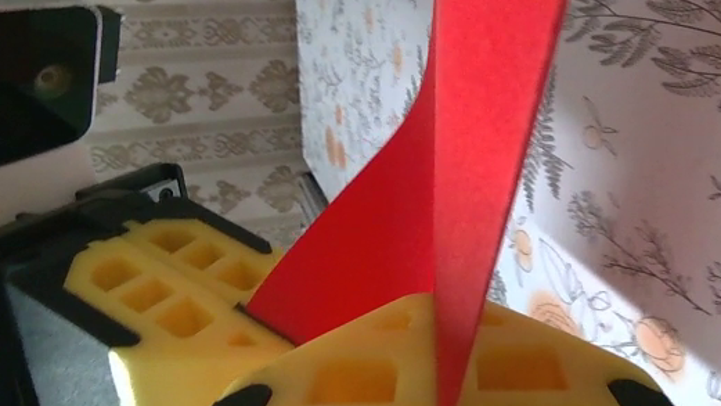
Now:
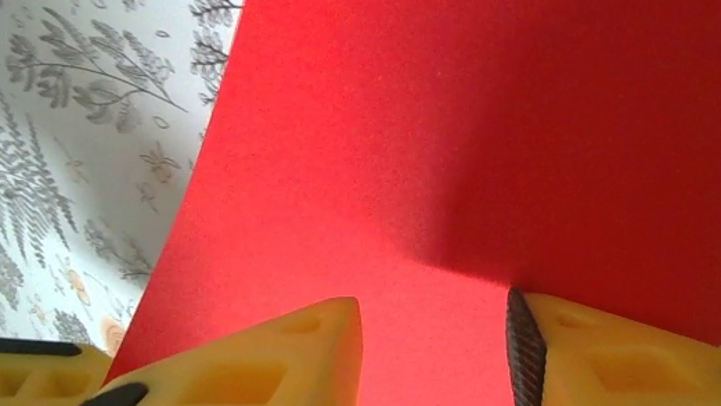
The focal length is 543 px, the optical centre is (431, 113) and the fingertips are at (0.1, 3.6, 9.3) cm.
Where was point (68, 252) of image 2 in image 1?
[528, 213]
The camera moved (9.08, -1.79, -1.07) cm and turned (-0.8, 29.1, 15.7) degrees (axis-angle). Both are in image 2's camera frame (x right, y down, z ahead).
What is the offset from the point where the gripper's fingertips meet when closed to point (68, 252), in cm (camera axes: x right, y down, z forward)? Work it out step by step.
In image 1: (528, 213)
Lens distortion: small
Without the rotation = (528, 213) rotated by (0.8, -29.1, -15.7) degrees = (272, 216)
Disparity in x = 272 − 68 = 204 px
Pixels from centre = 272 − 431 = -159 px
Depth = (focal length × move right − pixels from centre × move ahead) ÷ disparity = (543 × 9.08 − (-159) × (-1.07)) ÷ 204 = (4930.44 − 170.13) ÷ 204 = 4760.31 ÷ 204 = 23.3 cm
Right of the camera ≈ -15.8 cm
Down from the camera ≈ 6.1 cm
From the fingertips = (right, down, depth) − fingertips = (-15.8, 6.1, 23.3) − (0.1, 3.6, 9.3) = (-15.9, 2.5, 14.0) cm
Between the fingers? no
